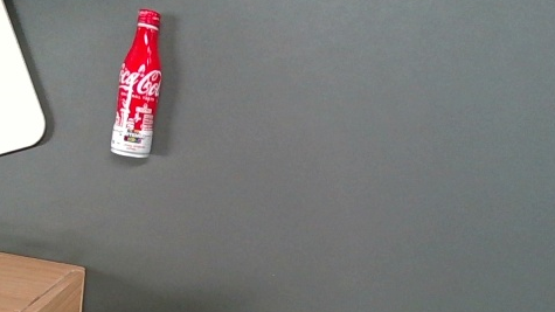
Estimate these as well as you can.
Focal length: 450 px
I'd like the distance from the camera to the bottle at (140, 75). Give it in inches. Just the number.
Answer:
23
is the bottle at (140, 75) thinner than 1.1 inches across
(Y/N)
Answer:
N
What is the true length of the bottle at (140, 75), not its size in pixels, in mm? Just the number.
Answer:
188
